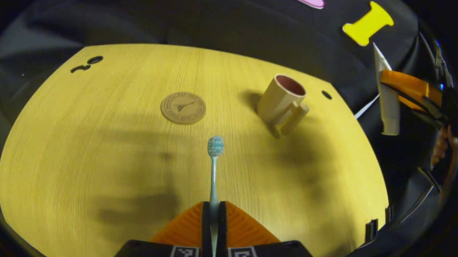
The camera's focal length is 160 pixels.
The coaster near column 183, row 105 wider than 4.5 cm?
(A) Yes (B) No
Answer: (A)
Relative to where the cup near column 281, row 109 is, is the toothbrush near column 215, row 143 farther from the lens or closer to it?
(A) closer (B) farther
Answer: (A)
Which side of the coaster near column 183, row 105 is the cup near column 281, row 109 on in the image, left or right?
(A) left (B) right
Answer: (B)
If the gripper picked up the coaster near column 183, row 105, would it bring it closer to the camera or farther from the camera to place it at the toothbrush near column 215, row 143?
(A) farther (B) closer
Answer: (B)
